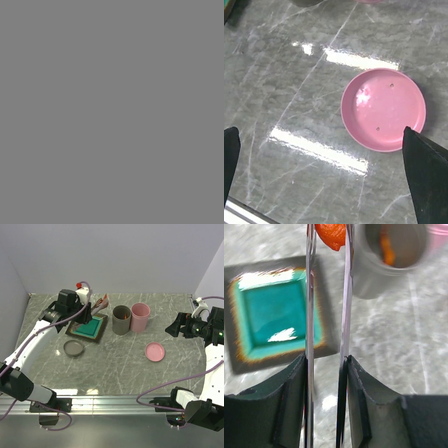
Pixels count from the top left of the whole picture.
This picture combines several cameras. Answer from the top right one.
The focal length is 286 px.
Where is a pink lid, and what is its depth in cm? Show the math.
Location: (383, 110)
Opposite edges: (351, 135), (414, 81)
Span in the image = √((414 − 351)² + (135 − 81)²) = 83 px
True span ≈ 11.2 cm
Distance from the camera = focal length × true span / span in the image = 286 × 11.2 / 83 = 38.6 cm
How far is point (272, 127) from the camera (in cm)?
48.0
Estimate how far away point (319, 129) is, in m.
0.443
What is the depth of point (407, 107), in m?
0.378
